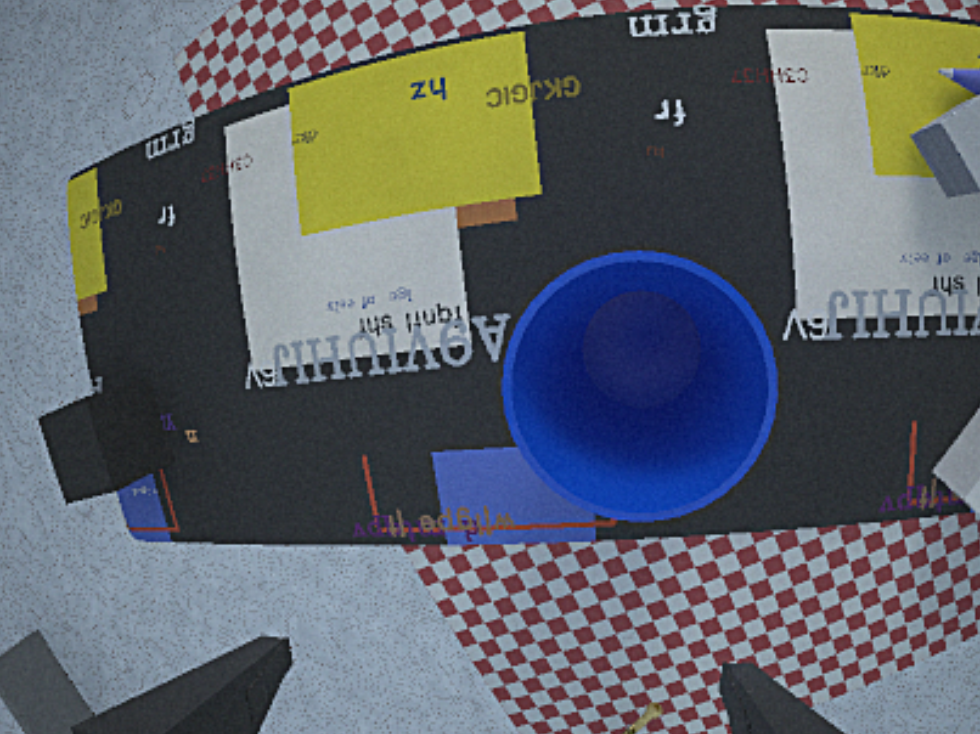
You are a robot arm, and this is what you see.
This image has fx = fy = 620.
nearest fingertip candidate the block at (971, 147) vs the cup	The cup.
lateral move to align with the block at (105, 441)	Left 24.9 centimetres.
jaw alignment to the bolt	Right 5.9 centimetres and down 17.3 centimetres.
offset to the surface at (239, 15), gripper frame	Left 17.3 centimetres, up 24.9 centimetres and forward 20.8 centimetres.
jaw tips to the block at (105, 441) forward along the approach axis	17.5 centimetres.
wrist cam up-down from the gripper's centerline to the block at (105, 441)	Up 0.5 centimetres.
